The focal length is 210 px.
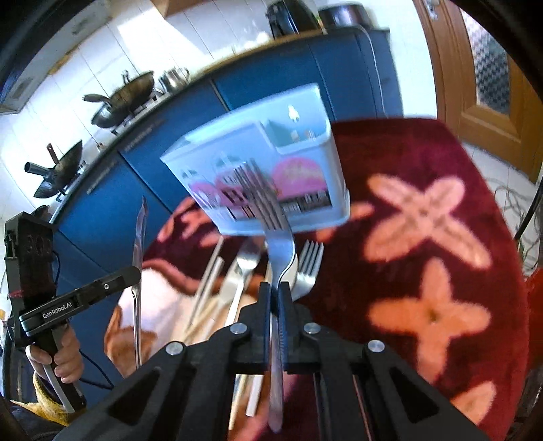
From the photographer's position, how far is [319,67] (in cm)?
67.8

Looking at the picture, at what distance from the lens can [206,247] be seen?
11.37 inches

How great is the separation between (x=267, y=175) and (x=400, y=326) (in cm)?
17.7

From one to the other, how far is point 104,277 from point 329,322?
0.697 feet

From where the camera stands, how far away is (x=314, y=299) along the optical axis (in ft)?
0.580

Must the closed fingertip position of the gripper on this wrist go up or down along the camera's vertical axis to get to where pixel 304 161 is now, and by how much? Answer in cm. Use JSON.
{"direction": "up", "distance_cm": 10.2}

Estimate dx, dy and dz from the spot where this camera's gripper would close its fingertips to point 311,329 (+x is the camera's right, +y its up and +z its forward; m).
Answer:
(0.015, -0.002, -0.052)

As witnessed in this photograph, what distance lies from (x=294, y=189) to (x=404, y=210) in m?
0.126

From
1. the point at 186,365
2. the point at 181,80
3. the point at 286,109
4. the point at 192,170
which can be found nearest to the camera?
the point at 186,365

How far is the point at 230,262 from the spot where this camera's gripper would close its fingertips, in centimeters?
13.0

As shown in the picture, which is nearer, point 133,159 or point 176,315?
point 176,315

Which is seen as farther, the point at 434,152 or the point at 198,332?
the point at 434,152

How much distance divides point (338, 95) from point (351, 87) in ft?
0.379

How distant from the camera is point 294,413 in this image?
11.7 centimetres

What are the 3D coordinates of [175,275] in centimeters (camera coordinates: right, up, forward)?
(-14.0, -5.8, 27.5)

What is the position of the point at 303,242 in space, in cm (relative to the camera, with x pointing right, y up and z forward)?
(3.5, -0.8, 22.5)

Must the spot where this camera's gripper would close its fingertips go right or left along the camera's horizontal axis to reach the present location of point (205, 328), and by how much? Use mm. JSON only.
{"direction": "left", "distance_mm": 71}

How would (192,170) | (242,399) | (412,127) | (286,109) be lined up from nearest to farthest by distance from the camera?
(242,399) → (286,109) → (192,170) → (412,127)

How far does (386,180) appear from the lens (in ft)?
0.767

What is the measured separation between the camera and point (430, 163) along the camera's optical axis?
0.219 meters

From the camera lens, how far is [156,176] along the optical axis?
0.603 metres

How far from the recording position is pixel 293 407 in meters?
0.120

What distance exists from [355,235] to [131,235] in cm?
74.6

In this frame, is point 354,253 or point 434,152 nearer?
point 354,253

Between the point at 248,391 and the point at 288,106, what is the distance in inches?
10.80

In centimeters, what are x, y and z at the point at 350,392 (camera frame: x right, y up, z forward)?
(2.3, -4.7, 4.5)

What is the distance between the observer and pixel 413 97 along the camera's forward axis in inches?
38.02
